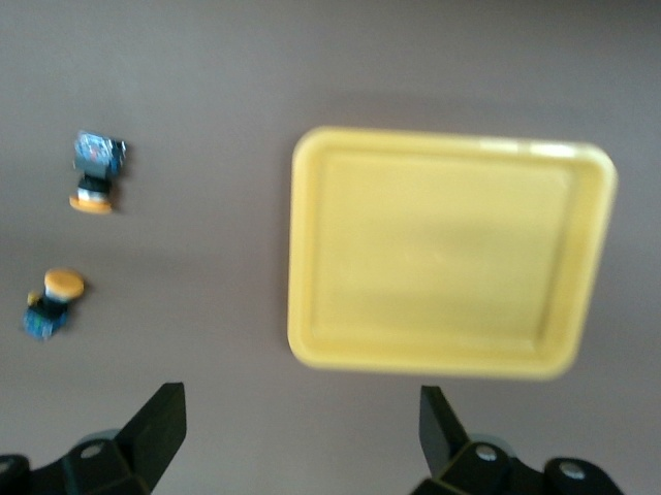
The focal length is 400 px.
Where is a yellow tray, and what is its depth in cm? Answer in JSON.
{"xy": [444, 257], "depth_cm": 45.8}
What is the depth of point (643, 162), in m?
0.431
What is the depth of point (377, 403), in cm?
50.5
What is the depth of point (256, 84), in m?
0.413
